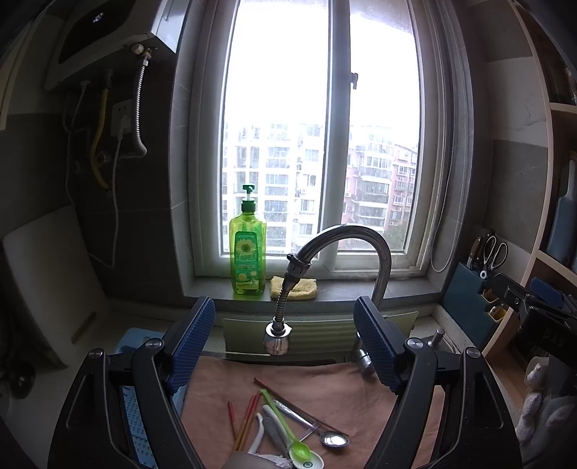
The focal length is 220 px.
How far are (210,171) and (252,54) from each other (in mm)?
367

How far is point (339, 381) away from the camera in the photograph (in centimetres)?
38.2

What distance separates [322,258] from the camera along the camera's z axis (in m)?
0.668

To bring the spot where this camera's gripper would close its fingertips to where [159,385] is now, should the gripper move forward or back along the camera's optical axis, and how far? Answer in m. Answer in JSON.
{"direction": "back", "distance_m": 0.078}

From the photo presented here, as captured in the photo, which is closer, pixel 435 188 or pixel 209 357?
pixel 209 357

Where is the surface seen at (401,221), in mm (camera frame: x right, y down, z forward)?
(412, -64, 709)

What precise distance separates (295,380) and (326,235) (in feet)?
0.997

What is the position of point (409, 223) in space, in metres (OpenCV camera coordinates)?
(0.448, -0.057, 0.709)

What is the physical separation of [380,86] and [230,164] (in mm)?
527

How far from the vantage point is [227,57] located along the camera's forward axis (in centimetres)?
44.0

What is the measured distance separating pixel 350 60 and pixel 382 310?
742mm

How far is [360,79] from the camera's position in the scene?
0.513m

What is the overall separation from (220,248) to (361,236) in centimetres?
44.5

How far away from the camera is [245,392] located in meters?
0.353

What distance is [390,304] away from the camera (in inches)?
23.52

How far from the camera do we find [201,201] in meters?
0.577

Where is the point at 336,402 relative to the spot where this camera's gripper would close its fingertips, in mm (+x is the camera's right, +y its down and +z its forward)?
(98, 275, 200)

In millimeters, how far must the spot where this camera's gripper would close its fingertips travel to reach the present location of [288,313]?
470

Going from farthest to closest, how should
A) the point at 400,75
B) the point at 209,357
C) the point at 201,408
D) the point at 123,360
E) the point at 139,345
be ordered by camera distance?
the point at 400,75 → the point at 209,357 → the point at 139,345 → the point at 201,408 → the point at 123,360

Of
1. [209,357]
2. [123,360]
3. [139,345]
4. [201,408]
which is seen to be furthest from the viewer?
[209,357]

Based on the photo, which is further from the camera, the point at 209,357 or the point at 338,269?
the point at 338,269

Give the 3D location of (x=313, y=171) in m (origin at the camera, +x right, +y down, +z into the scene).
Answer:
(0.081, -0.190, 0.600)

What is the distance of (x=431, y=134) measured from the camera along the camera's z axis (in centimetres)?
56.7

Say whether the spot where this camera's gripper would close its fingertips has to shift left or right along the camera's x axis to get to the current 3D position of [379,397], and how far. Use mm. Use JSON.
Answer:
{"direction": "right", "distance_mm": 189}

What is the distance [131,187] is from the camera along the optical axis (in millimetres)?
419

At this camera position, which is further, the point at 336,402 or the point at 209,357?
the point at 209,357

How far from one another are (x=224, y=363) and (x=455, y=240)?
730 millimetres
